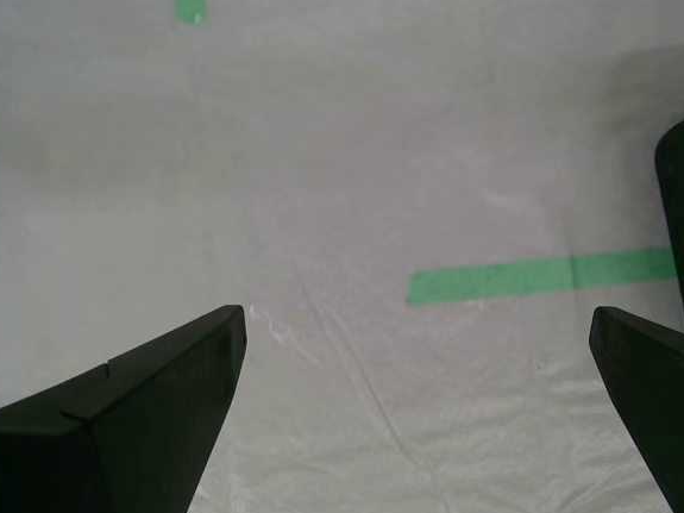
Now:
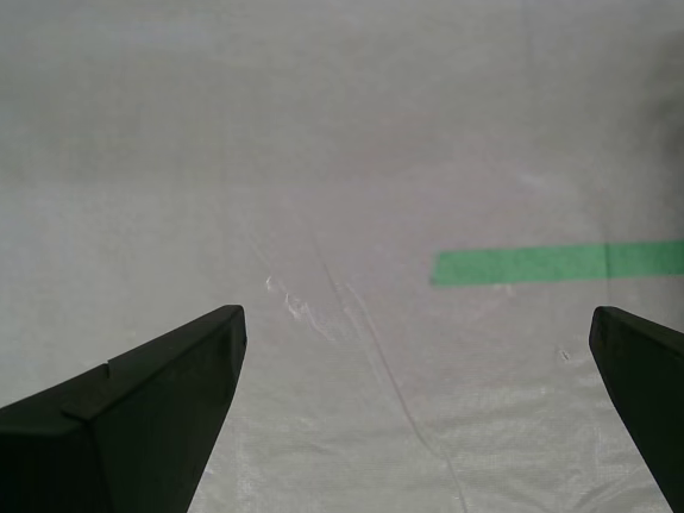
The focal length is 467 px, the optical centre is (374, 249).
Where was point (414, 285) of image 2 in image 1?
[391, 305]
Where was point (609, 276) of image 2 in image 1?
[576, 287]
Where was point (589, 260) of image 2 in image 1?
[556, 272]
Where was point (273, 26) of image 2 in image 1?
[245, 66]
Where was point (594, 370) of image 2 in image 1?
[569, 377]
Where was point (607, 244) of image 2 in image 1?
[572, 256]
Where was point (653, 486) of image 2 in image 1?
[630, 486]
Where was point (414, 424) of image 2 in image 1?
[398, 438]
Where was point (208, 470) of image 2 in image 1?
[203, 492]
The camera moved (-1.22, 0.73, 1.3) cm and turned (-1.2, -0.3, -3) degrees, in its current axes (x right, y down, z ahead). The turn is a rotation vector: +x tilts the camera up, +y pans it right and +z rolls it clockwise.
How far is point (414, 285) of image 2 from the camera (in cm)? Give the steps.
In image 1: (391, 305)
Lens distortion: small
Without the rotation = (391, 305) rotated by (1.2, 0.3, 3) degrees = (391, 296)
Shift in x = 391 - 414 = -23 px
Pixels from centre = 391 - 374 = 17 px
Depth = (focal length · move right - pixels from centre · move ahead) / shift = (467 · (-1.22) - 17 · 1.3) / (-23) = (-569.74 - 22.1) / (-23) = -591.84 / (-23) = 25.7 cm
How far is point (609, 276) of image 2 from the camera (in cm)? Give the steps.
In image 1: (576, 287)
Lens distortion: small
Without the rotation = (576, 287) rotated by (1.2, 0.3, 3) degrees = (577, 288)
Shift in x = 577 - 609 = -32 px
Pixels from centre = 577 - 374 = 203 px
Depth = (focal length · move right - pixels from centre · move ahead) / shift = (467 · (-1.22) - 203 · 1.3) / (-32) = (-569.74 - 263.9) / (-32) = -833.64 / (-32) = 26.1 cm
